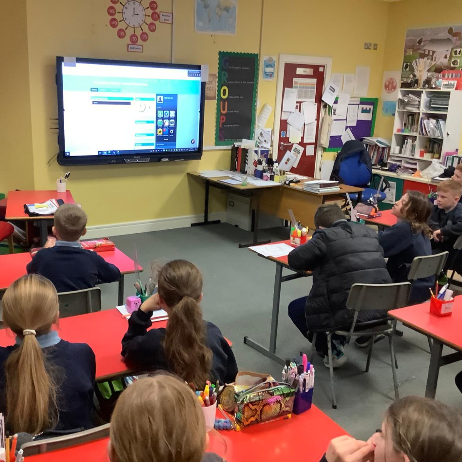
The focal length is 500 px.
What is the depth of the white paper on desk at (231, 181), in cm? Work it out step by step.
Endpoints: (221, 179), (241, 183)
True size ≈ 23.5 cm
Apparent size = √((241 − 221)² + (183 − 179)²) = 20 px
Depth = focal length × true size / apparent size = 500 × 23.5 / 20 = 587.5 cm
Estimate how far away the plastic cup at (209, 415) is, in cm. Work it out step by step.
Endpoints: (203, 406), (208, 431)
True size ≈ 8.1 cm
Apparent size = √((208 − 203)² + (431 − 406)²) = 25 px
Depth = focal length × true size / apparent size = 500 × 8.1 / 25 = 162.0 cm
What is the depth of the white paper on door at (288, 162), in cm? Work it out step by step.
Endpoints: (291, 151), (281, 170)
True size ≈ 30.0 cm
Apparent size = √((291 − 281)² + (170 − 151)²) = 21 px
Depth = focal length × true size / apparent size = 500 × 30.0 / 21 = 714.3 cm
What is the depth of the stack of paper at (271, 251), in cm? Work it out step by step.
Endpoints: (251, 250), (294, 247)
True size ≈ 29.5 cm
Apparent size = √((294 − 251)² + (250 − 247)²) = 43 px
Depth = focal length × true size / apparent size = 500 × 29.5 / 43 = 343.0 cm
